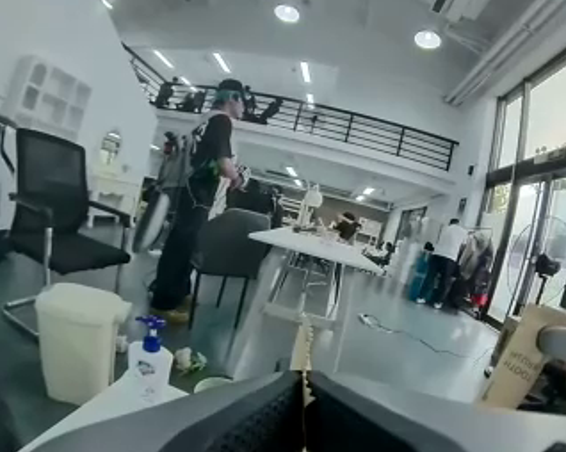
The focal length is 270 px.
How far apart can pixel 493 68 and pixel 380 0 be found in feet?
8.400

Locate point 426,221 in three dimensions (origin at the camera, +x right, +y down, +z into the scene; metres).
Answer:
(3.181, -0.125, 5.542)

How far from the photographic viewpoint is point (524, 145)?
134.87 inches

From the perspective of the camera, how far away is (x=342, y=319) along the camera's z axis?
44.72 inches

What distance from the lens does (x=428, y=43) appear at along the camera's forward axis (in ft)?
13.603

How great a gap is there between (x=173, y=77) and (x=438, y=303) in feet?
29.219

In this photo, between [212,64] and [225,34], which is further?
[212,64]

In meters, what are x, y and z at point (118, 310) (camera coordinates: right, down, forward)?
(-0.557, 0.279, 0.806)

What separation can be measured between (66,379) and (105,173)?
147.94 inches

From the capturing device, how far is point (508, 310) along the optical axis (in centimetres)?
297.5

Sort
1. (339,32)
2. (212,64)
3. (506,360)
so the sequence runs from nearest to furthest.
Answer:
(506,360) < (339,32) < (212,64)

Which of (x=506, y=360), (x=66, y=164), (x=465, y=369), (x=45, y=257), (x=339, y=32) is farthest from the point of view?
(x=339, y=32)

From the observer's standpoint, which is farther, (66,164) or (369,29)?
(369,29)

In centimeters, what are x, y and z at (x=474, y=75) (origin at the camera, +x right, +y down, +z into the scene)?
(362.6, -295.6, 414.7)

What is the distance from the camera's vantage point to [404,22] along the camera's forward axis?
15.005ft

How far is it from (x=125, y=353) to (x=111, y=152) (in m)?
3.695

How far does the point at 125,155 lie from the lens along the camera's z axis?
413.8 cm

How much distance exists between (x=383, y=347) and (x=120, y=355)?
1.880 m

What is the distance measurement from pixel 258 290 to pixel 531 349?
1.073 metres

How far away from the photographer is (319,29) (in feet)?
17.886

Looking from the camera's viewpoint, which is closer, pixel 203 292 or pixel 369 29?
pixel 203 292

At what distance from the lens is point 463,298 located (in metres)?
3.777

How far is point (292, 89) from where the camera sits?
22.385 ft
